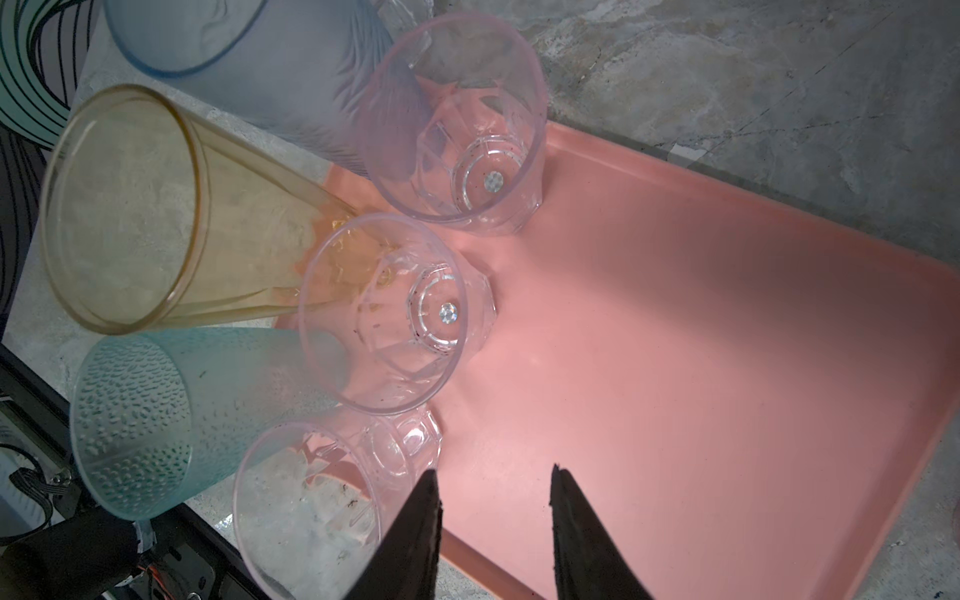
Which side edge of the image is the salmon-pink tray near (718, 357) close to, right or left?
Right.
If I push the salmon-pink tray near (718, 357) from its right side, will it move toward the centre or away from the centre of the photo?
Toward the centre.
